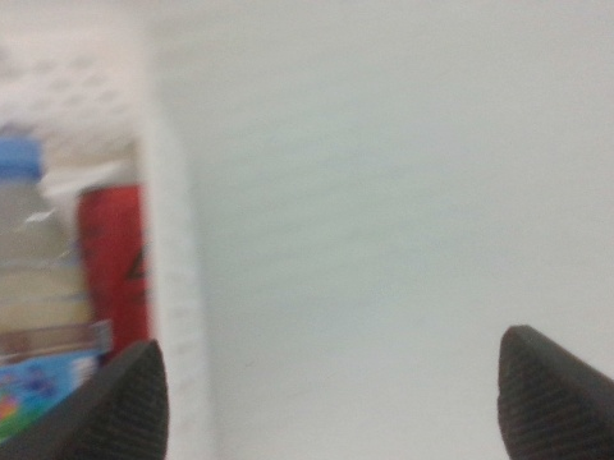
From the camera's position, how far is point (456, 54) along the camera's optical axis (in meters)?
0.371

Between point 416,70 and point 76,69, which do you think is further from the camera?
point 416,70

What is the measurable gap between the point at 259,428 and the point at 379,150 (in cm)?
18.4

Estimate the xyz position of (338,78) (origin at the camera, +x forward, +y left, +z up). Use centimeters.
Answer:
(37.1, -2.0, 9.7)

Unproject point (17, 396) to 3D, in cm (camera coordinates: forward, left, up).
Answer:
(22.4, 11.0, -6.4)

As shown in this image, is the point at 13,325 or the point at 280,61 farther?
the point at 280,61

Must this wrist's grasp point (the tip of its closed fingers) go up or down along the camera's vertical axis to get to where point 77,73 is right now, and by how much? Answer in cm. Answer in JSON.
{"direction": "up", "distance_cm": 9.6}

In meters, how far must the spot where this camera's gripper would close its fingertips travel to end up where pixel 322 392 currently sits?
0.234

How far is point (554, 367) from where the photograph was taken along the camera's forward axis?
0.321 feet

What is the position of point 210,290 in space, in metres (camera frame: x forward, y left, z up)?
(0.355, 0.059, -0.037)

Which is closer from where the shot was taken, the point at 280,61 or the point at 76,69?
the point at 76,69

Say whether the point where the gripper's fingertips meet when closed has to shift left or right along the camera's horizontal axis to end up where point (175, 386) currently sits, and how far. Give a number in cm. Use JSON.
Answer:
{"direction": "left", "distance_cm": 6.4}

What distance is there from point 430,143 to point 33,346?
0.817ft

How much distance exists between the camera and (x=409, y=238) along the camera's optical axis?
355mm

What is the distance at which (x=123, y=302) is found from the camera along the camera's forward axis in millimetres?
286

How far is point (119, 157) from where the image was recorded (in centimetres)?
33.4

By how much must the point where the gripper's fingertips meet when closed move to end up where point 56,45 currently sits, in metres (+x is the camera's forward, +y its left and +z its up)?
(0.107, 0.103, 0.102)

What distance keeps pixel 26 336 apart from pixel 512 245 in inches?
10.52

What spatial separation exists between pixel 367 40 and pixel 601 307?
0.720 feet

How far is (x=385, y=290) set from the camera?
351 mm

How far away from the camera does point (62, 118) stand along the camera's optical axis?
0.280 meters

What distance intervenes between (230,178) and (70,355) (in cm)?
16.3

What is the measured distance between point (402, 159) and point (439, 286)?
0.271 ft

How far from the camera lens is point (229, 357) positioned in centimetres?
34.8

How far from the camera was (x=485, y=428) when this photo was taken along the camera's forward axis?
33.8cm
